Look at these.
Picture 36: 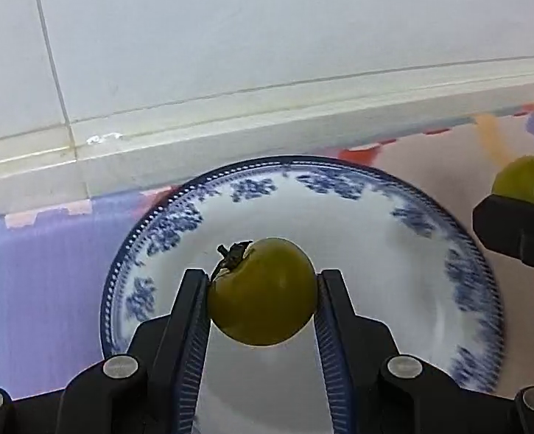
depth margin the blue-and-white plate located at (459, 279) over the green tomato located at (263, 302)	13.8 cm
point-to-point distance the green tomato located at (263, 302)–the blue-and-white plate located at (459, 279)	17.9 cm
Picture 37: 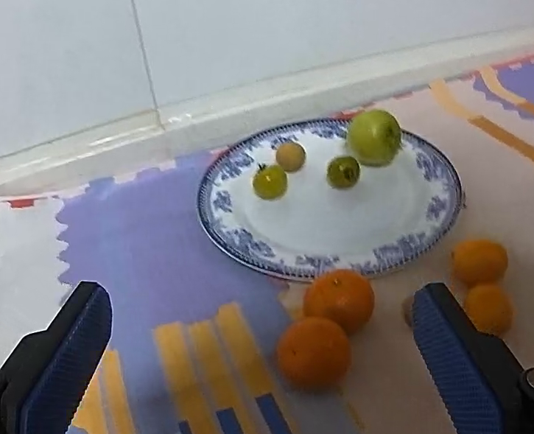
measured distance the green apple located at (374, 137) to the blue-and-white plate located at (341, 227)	9.2 cm
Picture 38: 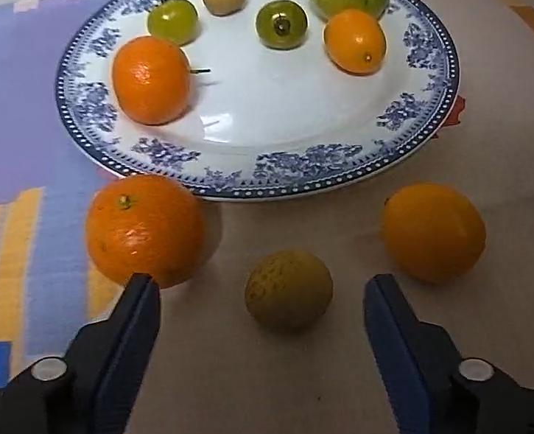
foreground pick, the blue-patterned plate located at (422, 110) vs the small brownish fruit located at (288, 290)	the small brownish fruit
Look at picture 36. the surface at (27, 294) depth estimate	24.1 cm
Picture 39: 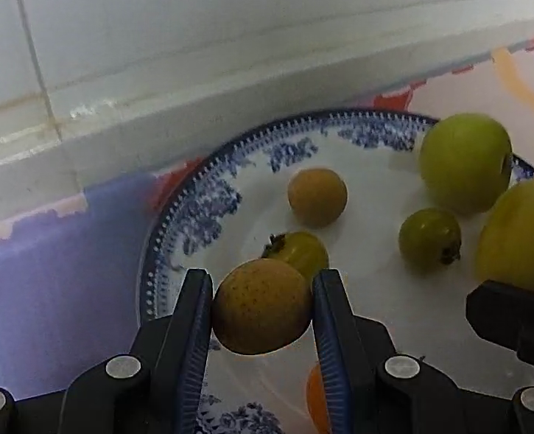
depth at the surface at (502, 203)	13.1 cm
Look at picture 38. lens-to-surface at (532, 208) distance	17.3 cm
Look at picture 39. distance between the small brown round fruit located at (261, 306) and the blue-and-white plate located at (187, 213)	10.0 cm
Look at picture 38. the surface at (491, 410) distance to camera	6.6 cm
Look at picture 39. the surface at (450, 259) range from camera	18.2 cm
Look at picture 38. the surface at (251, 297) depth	14.1 cm
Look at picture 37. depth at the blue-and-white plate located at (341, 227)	34.4 cm
